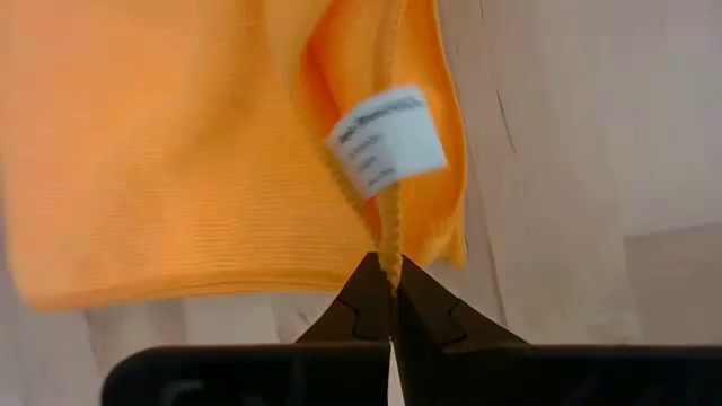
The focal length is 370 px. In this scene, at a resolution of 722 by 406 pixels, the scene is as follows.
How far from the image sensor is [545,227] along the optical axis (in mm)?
139

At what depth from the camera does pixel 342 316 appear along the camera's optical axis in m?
0.068

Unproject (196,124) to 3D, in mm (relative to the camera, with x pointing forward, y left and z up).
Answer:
(153, 68, 34)

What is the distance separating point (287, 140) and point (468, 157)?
0.072 m

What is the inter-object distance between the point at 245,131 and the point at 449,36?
0.090m

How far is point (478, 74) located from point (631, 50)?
0.055 metres

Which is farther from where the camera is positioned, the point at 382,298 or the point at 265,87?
the point at 265,87

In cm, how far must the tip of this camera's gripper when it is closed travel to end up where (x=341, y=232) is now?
3.9

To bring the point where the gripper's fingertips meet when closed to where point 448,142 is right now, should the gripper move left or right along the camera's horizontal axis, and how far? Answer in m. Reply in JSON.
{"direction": "right", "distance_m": 0.023}

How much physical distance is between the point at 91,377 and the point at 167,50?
6.03 inches

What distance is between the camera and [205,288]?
0.150 metres

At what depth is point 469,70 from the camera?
0.142 metres

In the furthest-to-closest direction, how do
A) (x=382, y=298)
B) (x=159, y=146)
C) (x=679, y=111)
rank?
(x=159, y=146), (x=679, y=111), (x=382, y=298)

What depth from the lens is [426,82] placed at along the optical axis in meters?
0.136

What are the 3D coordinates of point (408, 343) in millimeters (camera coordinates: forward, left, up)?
(80, -11, -30)

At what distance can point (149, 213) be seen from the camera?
0.155m

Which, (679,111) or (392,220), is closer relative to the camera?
(392,220)

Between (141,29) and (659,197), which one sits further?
(141,29)

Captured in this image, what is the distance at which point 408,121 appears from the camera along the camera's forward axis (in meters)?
0.091

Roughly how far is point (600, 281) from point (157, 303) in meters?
0.183

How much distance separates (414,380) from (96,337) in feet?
0.536

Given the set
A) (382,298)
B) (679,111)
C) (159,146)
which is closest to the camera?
(382,298)

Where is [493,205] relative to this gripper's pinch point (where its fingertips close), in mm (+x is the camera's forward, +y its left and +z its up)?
(32, -41, 18)

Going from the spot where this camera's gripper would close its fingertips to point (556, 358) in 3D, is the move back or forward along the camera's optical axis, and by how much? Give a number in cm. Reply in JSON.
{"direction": "back", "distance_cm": 7.4}

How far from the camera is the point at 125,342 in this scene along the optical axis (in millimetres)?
165

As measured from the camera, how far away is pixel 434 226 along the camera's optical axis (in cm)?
13.3

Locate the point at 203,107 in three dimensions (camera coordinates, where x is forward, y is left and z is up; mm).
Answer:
(152, 65, 41)
